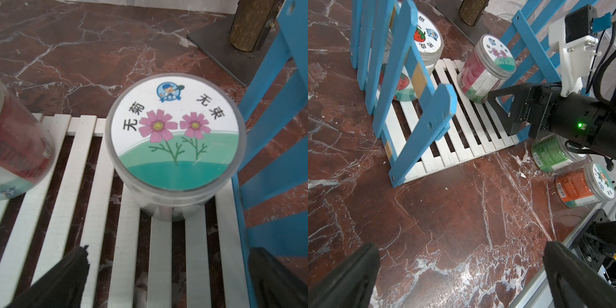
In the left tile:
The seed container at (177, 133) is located 6.3 centimeters from the end effector's fingertips.
